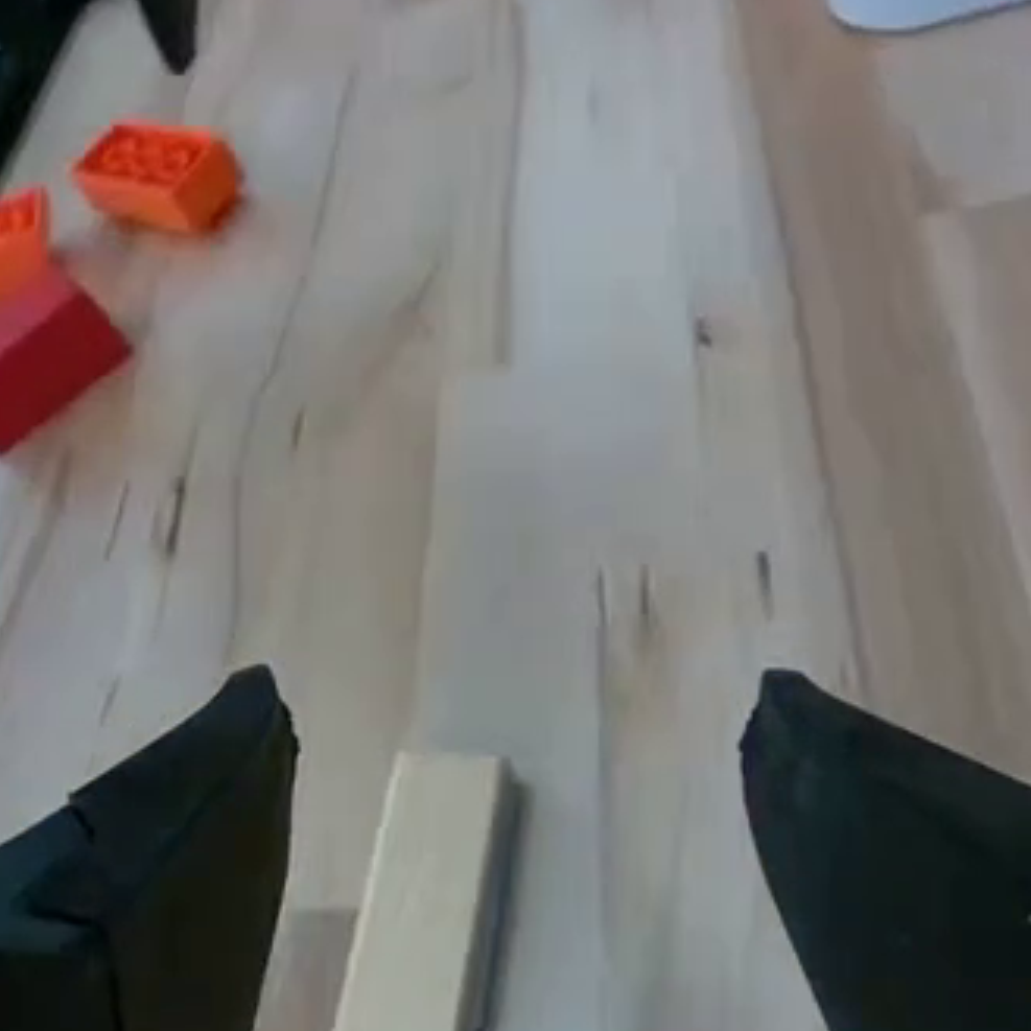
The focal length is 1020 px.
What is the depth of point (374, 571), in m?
0.262
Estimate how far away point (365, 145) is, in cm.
37.4
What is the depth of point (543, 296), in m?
0.297
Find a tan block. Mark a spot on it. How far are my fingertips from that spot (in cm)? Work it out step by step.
Where the fingertips would meet: pixel (514, 726), depth ≈ 11.0 cm
Tan block: pixel (418, 935), depth ≈ 19.1 cm
Ahead = object depth - fingertip depth = 19.1 - 11.0 = 8.1 cm
Right of the fingertips ≈ -1.0 cm
Down from the fingertips ≈ 5.4 cm
Total distance = √(ahead² + right² + down²) = √(8.1² + (-1.0)² + 5.4²) = 9.8 cm
